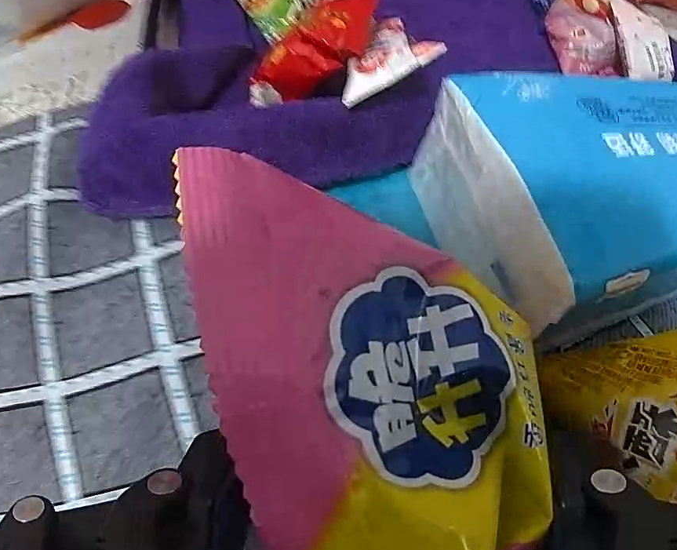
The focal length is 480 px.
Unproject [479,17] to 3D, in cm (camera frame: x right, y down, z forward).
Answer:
(9.1, -17.2, 28.0)

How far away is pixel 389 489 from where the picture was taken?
0.067 metres

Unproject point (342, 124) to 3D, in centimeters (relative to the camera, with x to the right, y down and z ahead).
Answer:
(0.1, -5.1, 15.8)

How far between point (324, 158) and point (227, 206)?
0.092 meters

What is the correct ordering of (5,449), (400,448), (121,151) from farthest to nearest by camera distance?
(121,151), (5,449), (400,448)

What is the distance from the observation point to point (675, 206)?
4.80 inches

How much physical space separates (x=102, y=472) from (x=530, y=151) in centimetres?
15.5

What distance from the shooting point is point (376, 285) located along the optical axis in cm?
8.0

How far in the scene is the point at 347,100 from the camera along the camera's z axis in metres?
0.154

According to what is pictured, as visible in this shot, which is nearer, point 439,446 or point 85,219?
point 439,446

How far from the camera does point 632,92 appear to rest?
150 millimetres

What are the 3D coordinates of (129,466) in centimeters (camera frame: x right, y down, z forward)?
(-6.2, 5.5, 12.4)

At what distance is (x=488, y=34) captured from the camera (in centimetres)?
26.8

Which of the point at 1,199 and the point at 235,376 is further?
the point at 1,199

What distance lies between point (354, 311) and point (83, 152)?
137 millimetres

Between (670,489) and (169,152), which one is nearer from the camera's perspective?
(670,489)

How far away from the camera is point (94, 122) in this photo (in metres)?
0.155

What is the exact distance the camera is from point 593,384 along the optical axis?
0.376 ft

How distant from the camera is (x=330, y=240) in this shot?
0.081 meters

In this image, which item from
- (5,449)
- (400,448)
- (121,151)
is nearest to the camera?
(400,448)

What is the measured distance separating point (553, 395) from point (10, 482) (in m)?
0.167

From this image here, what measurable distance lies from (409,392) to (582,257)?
0.215ft
